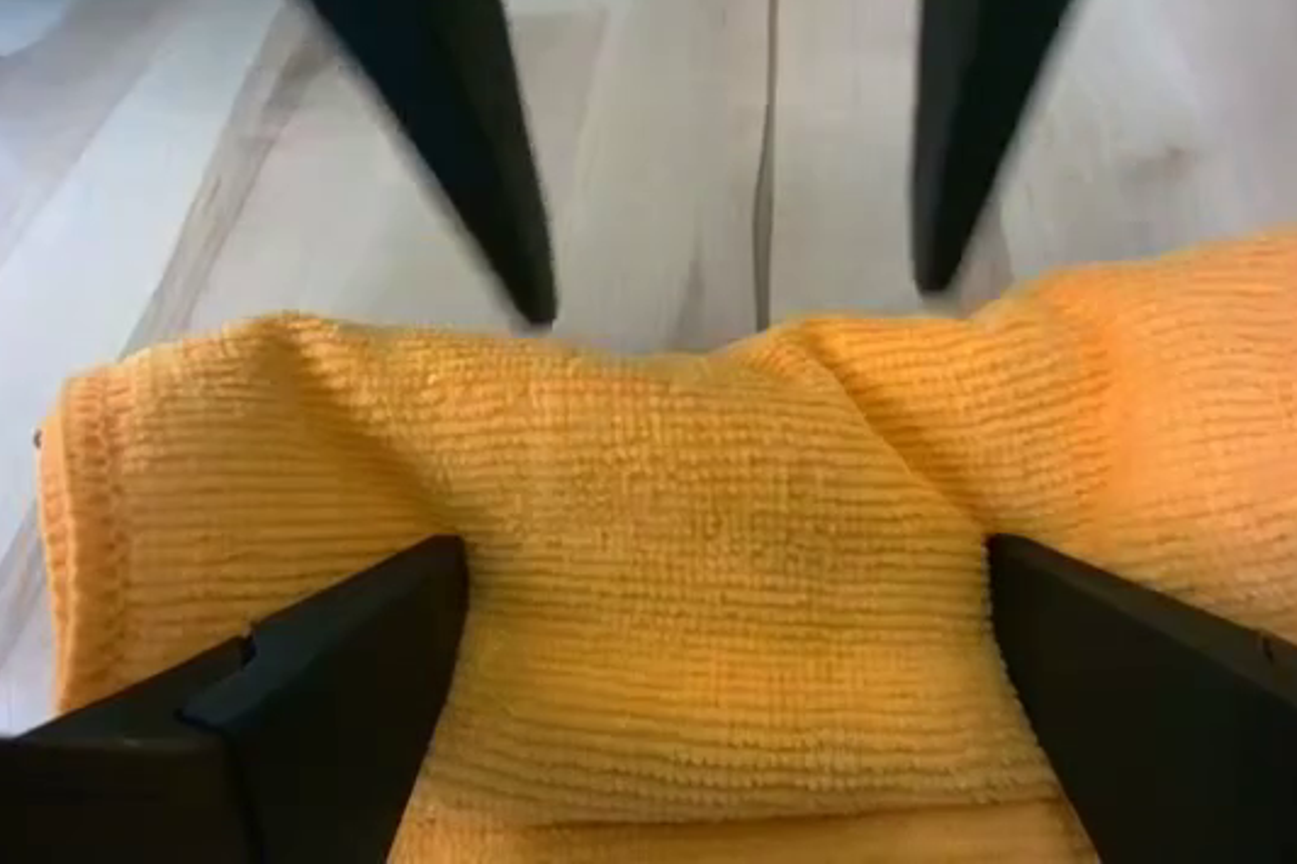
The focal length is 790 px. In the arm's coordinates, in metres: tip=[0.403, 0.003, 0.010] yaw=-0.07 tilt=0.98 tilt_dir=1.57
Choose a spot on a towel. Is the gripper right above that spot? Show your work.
Towel: pixel (733, 702)
Going straight down, the gripper lands at: (729, 571)
Error right in the image ≈ 0.000 m
Error up in the image ≈ -0.020 m
Image right, in the arm's axes = (cos(yaw), sin(yaw)) = (cos(-0.07), sin(-0.07)) = (0.998, -0.070)
Image up, in the arm's axes = (-sin(yaw), cos(yaw)) = (0.070, 0.998)
Move = error right * image right + error up * image up = 0.000 * (0.998, -0.070) + (-0.020) * (0.070, 0.998) = (-0.001, -0.020) m
Target = tip + move = (0.403, 0.003) + (-0.001, -0.020) = (0.402, -0.017) m
Length of the move = sqrt((-0.001)^2 + (-0.020)^2) = 0.02002 m
Lined up (within 0.02 m)? 0.02002 >= 0.02, so no
